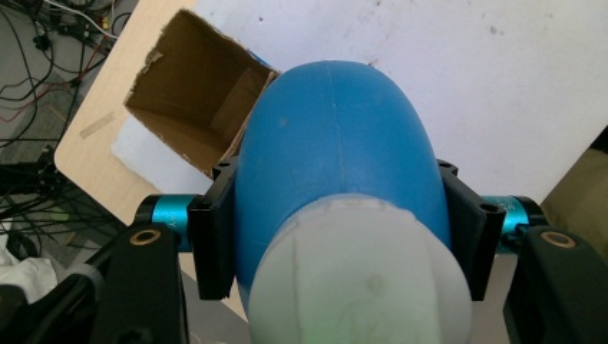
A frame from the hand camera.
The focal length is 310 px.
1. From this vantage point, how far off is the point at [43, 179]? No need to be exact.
114 centimeters
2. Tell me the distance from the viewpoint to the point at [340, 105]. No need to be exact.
9 centimeters
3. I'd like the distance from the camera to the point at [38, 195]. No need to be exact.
115 centimeters
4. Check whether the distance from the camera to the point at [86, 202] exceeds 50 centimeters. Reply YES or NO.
YES
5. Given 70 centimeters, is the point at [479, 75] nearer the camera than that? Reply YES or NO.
YES
